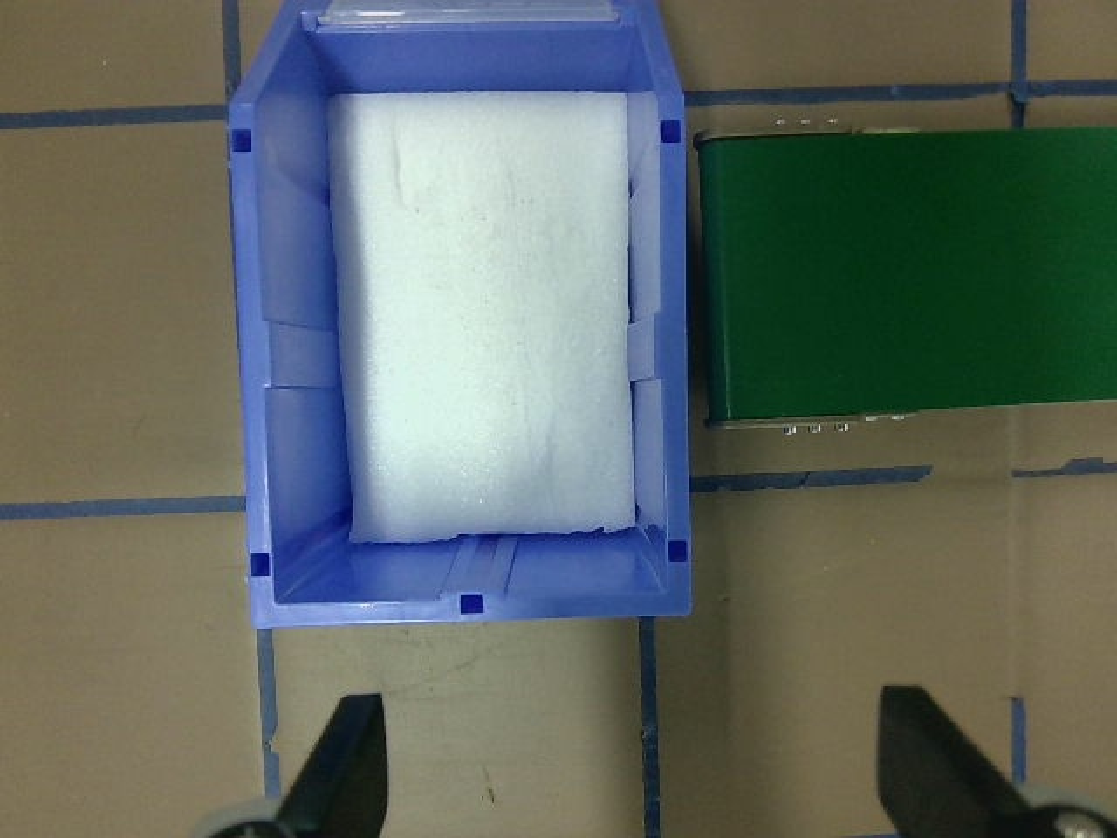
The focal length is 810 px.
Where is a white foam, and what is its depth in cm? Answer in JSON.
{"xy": [479, 205], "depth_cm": 46.8}
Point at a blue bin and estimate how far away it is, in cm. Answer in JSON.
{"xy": [311, 576], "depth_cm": 40.8}
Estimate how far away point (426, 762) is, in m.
0.52
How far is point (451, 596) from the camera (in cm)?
37.1
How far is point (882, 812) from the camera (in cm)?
52.7
